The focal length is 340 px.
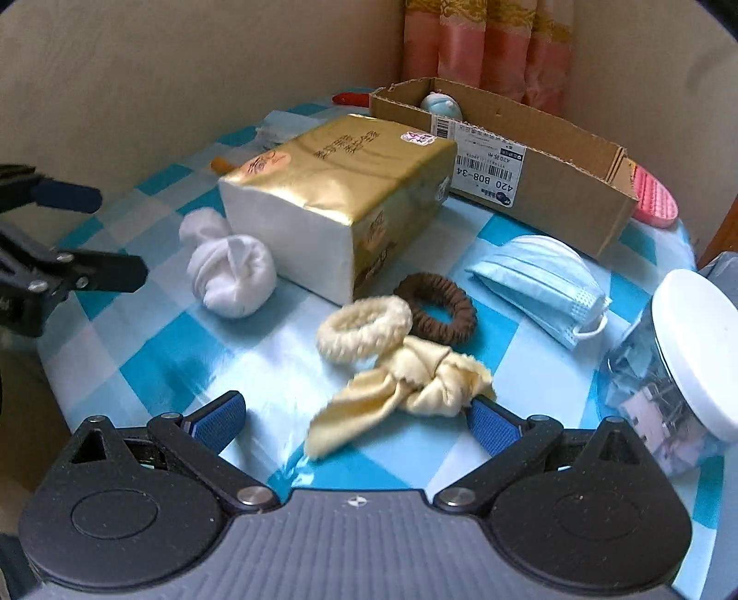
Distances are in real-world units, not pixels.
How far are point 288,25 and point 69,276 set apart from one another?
44.1 cm

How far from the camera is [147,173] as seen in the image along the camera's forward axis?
12.20 inches

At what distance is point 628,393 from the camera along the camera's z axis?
5.44 inches

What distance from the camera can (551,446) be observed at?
0.074m

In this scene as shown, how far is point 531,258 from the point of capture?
0.185 metres

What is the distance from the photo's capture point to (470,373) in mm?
141

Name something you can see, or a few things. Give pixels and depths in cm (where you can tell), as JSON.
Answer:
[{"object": "white lid", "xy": [683, 365]}, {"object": "blue face mask", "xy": [540, 286], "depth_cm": 16.9}, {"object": "white rolled sock", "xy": [231, 273], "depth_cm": 17.3}, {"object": "cloth bow", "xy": [434, 377], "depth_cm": 14.4}, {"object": "cardboard box", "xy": [531, 180], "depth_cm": 21.7}, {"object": "pale blue soft toy", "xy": [441, 105], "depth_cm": 29.5}]

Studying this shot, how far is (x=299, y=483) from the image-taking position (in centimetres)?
13.4

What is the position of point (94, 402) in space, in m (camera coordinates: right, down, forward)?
(-0.152, 0.049, 0.149)

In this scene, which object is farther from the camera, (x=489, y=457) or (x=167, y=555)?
(x=489, y=457)

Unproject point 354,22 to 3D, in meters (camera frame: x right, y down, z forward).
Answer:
(-0.008, -0.485, 0.409)

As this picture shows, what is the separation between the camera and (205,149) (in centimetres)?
34.5

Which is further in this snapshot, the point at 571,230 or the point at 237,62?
the point at 237,62

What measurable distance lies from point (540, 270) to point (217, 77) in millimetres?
399

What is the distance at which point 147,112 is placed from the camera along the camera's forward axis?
267 mm

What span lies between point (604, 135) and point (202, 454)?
1207 mm

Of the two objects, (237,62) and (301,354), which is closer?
(301,354)

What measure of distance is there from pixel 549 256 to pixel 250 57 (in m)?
0.411
